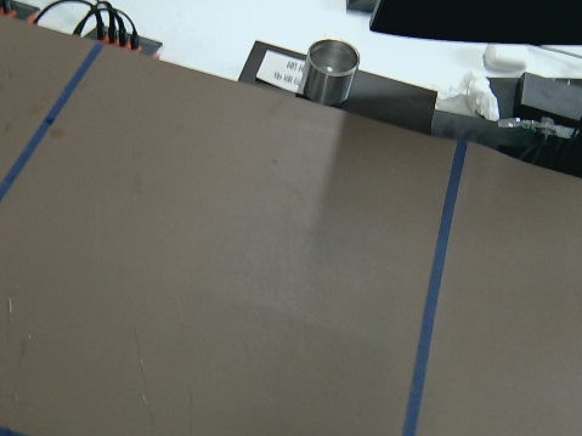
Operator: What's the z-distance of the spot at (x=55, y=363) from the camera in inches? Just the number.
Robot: 16.7
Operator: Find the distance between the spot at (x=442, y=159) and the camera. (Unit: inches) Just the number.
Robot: 22.8
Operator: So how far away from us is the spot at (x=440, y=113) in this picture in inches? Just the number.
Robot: 26.0
